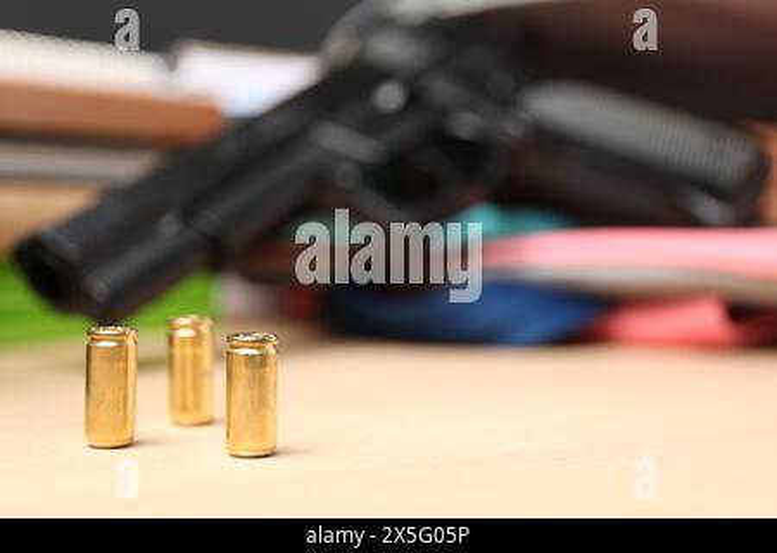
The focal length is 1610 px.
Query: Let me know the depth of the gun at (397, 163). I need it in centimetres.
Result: Depth: 42.5 cm.
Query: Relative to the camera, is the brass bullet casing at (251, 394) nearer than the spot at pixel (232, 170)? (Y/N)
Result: Y
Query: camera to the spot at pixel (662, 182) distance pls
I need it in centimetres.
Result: 42.7 cm.
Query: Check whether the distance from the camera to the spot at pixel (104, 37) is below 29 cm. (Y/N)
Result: N
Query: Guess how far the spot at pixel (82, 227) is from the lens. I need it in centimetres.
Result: Looks like 35.7 cm.
